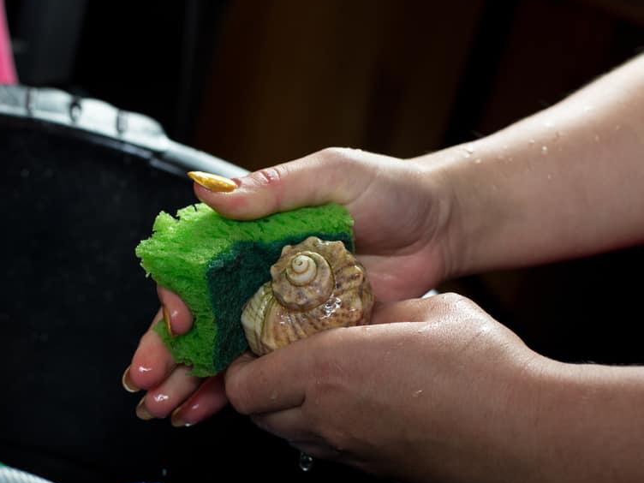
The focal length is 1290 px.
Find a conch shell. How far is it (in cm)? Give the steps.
Position in the image: (307, 295)
Edge pixels: (246, 332), (360, 265)
Apparent size = √((360 - 246)² + (332 - 265)²) = 132 px
True size ≈ 5.2 cm
Depth = focal length · true size / apparent size = 1290 · 5.2 / 132 = 50.8 cm
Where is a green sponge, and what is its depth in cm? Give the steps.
Position in the image: (224, 271)
Edge pixels: (156, 327), (334, 204)
Apparent size = √((334 - 156)² + (327 - 204)²) = 216 px
True size ≈ 8.5 cm
Depth = focal length · true size / apparent size = 1290 · 8.5 / 216 = 50.8 cm
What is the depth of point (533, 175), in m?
0.582
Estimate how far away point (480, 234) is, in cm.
59.0
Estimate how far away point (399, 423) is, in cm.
47.3
